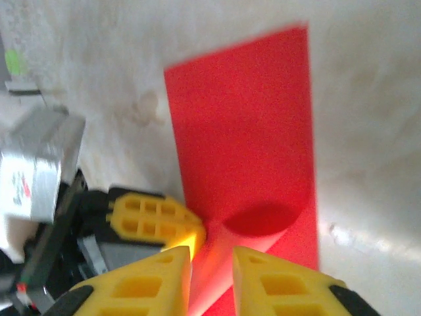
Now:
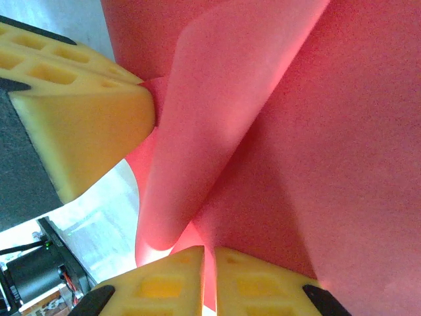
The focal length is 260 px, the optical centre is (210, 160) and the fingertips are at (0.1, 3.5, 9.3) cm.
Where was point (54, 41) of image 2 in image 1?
[158, 201]
